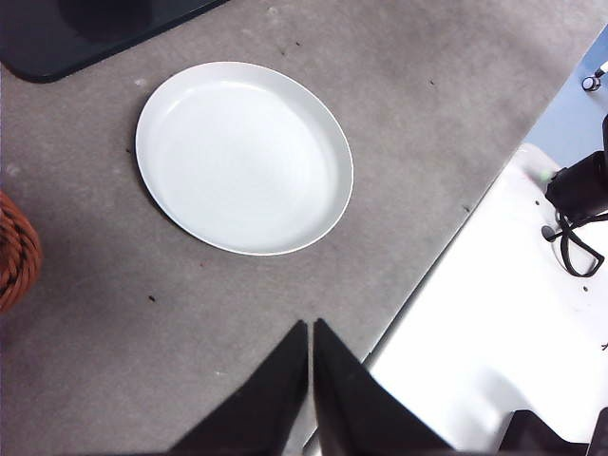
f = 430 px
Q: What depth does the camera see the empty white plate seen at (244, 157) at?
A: 15.1 inches
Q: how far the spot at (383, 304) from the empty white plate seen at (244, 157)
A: 7.1 inches
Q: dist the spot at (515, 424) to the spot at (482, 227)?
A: 7.5 inches
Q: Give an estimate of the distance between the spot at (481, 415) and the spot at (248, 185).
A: 11.2 inches
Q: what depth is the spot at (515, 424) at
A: 15.2 inches
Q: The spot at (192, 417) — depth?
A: 11.7 inches
